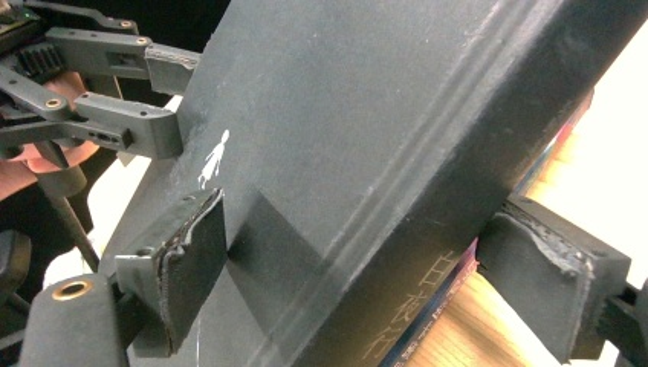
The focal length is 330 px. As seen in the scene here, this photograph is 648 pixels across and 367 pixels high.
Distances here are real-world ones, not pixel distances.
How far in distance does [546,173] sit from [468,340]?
8.9cm

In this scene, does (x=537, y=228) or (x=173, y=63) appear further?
(x=173, y=63)

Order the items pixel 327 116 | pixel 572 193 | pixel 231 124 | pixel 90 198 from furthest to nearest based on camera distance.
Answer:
pixel 90 198
pixel 572 193
pixel 231 124
pixel 327 116

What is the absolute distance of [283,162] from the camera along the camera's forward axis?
8.8 centimetres

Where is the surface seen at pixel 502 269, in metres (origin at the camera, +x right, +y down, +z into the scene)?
(0.042, 0.020, 0.077)

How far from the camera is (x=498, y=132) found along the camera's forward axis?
6.4cm

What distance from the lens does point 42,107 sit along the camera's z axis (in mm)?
128

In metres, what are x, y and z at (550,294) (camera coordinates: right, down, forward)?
(0.045, 0.022, 0.065)

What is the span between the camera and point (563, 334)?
6.3 cm

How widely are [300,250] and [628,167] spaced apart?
0.528ft

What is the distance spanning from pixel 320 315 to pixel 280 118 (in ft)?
0.178

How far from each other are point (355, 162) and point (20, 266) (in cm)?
38.0

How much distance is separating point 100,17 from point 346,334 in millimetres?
207

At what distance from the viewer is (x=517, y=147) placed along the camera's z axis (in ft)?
0.218

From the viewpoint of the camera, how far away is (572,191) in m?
0.153

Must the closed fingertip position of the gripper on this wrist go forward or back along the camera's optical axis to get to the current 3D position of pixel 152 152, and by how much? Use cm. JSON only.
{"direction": "forward", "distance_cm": 2.9}

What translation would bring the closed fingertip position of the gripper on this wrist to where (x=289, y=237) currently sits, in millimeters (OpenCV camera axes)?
(-17, 6, -36)

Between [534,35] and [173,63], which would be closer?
[534,35]

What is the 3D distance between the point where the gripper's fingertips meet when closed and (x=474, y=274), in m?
0.084

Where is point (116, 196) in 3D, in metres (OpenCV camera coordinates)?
(-0.228, 0.015, 0.365)

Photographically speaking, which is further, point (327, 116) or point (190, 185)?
point (190, 185)

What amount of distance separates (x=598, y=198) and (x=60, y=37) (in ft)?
0.872

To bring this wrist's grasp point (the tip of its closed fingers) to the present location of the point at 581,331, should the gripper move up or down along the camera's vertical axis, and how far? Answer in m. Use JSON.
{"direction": "down", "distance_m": 0.021}

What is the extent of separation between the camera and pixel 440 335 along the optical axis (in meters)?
0.151

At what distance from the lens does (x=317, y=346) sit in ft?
0.254

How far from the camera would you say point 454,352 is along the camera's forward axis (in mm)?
145

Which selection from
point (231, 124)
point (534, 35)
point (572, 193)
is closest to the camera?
point (534, 35)
